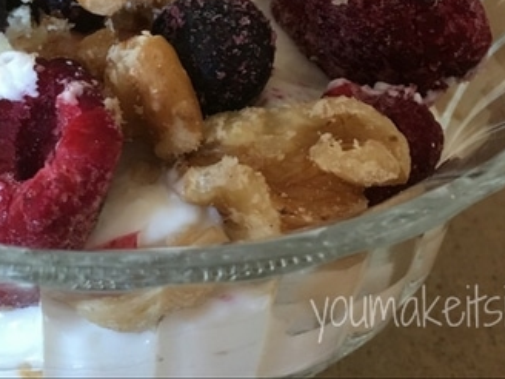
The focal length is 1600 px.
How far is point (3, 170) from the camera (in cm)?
16.2
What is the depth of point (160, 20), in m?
0.18
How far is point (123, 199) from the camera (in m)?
0.17
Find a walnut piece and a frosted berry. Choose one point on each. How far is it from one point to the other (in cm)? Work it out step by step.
Walnut piece: pixel (308, 156), depth ≈ 16.6 cm
Frosted berry: pixel (37, 174), depth ≈ 15.7 cm
Gap in the image plane ≈ 2.8 cm
Depth gap = 16.6 - 15.7 = 0.9 cm
Total distance = sqrt(gap in the image plane^2 + depth gap^2) = sqrt(2.8^2 + 0.9^2) = 2.9 cm
